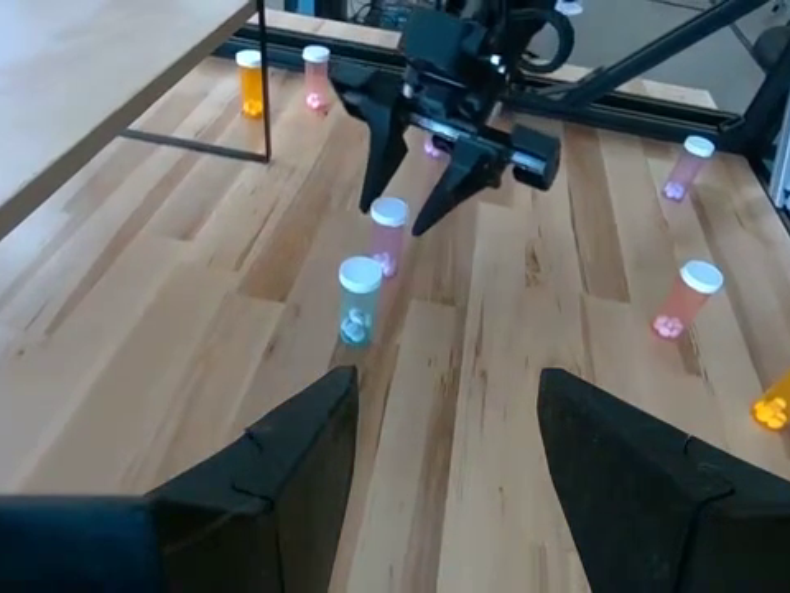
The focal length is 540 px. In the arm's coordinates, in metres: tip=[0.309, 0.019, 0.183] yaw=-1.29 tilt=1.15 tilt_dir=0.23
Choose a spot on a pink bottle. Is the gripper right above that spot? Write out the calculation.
Pink bottle: at (385, 231)
Spot straight below the gripper: below the image
Offset right in the image ≈ -0.011 m
Offset up in the image ≈ 0.244 m
Image right, in the arm's axes = (cos(yaw), sin(yaw)) = (cos(-1.29), sin(-1.29)) = (0.277, -0.961)
Image up, in the arm's axes = (-sin(yaw), cos(yaw)) = (0.961, 0.277)
Move = offset right × image right + offset up × image up = -0.011 × (0.277, -0.961) + 0.244 × (0.961, 0.277) = (0.231, 0.078) m
New position = tip + move = (0.309, 0.019) + (0.231, 0.078) = (0.540, 0.097) m
Length of the move = √(0.231² + 0.078²) = 0.244 m
Lined up (within 0.02 m)? 0.244 ≥ 0.02, so no
